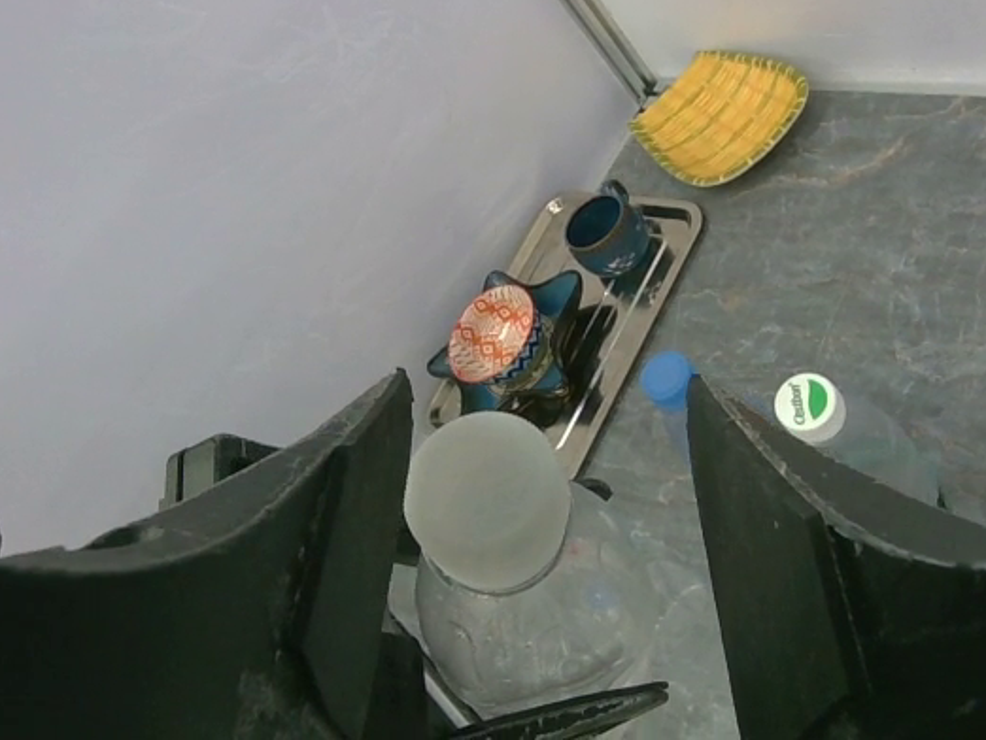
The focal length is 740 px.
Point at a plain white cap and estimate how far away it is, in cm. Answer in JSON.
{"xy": [490, 493], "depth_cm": 14.6}
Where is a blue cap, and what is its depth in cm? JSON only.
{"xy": [665, 376], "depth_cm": 43.3}
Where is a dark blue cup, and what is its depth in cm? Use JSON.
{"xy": [607, 229], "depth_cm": 81.7}
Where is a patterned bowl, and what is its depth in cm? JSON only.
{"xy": [497, 338], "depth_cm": 79.5}
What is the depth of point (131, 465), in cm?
70.9
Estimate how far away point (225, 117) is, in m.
0.696
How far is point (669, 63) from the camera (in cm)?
95.7
